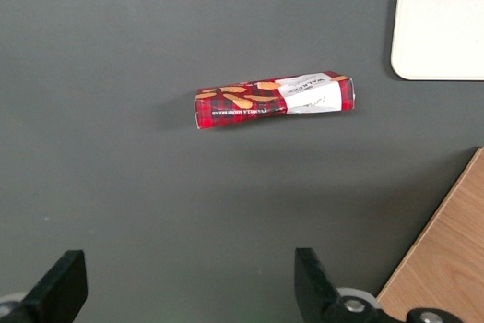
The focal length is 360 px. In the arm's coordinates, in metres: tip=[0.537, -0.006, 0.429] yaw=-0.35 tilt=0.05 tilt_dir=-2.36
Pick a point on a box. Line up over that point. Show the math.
Box: at (274, 98)
Where the gripper would land: (208, 126)
Gap right in the image ≈ 0.090 m
Gap up in the image ≈ 0.036 m
Image right, in the arm's axes = (cos(yaw), sin(yaw)) = (cos(-0.35), sin(-0.35)) = (0.939, -0.343)
Image up, in the arm's axes = (-sin(yaw), cos(yaw)) = (0.343, 0.939)
Move = gap right × image right + gap up × image up = 0.090 × (0.939, -0.343) + 0.036 × (0.343, 0.939) = (0.097, 0.003) m
Goal = tip + move = (0.537, -0.006) + (0.097, 0.003) = (0.634, -0.003) m
Length of the move = √(0.097² + 0.003²) = 0.097 m
Already lined up (within 0.02 m)? 0.097 ≥ 0.02, so no
